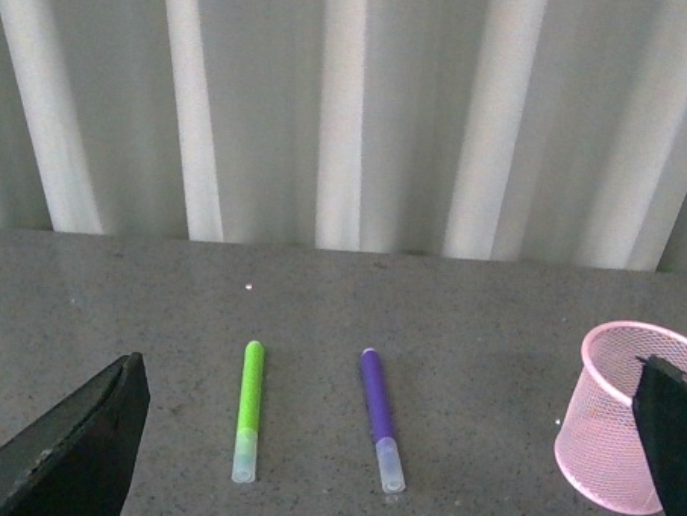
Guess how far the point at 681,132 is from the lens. The point at 681,132 lies at roughly 0.581 metres from the camera.
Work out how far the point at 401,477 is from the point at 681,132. A straight line from the point at 401,477 to the point at 681,132 would be 0.427 metres long.
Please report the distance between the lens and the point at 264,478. The depth of the point at 264,478 is 0.413 metres.
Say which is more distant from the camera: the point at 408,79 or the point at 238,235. Between the point at 408,79 and the point at 238,235, the object deeper in the scene is the point at 238,235.
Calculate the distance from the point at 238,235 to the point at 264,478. As the crow flies, the point at 238,235 to the point at 264,478 is 0.328 metres.
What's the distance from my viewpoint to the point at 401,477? In this image, the depth of the point at 401,477 is roughly 0.412 metres.
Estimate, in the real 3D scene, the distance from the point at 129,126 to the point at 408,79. A string stretched from the point at 129,126 to the point at 408,79 would measure 0.304 metres.
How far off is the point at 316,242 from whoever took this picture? Relative to the camera, the point at 316,242 sits at a depth of 0.693 metres.
